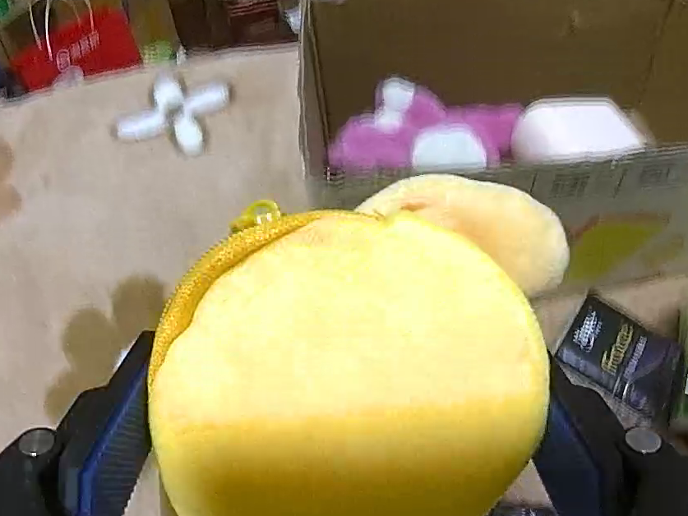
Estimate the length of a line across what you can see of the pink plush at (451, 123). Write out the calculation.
True span ≈ 9.6 cm
Opposite edges: (346, 124), (515, 123)
Apparent span = √((515 − 346)² + (124 − 123)²) = 169 px
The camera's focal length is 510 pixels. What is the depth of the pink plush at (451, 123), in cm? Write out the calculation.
Distance from the camera = focal length × true span ÷ apparent span = 510 × 9.6 ÷ 169 = 29.0 cm
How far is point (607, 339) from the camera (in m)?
0.213
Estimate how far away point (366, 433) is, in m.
0.080
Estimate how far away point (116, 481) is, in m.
0.073
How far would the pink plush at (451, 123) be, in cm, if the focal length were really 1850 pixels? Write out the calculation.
Distance from the camera = focal length × true span ÷ apparent span = 1850 × 9.6 ÷ 169 = 105.1 cm
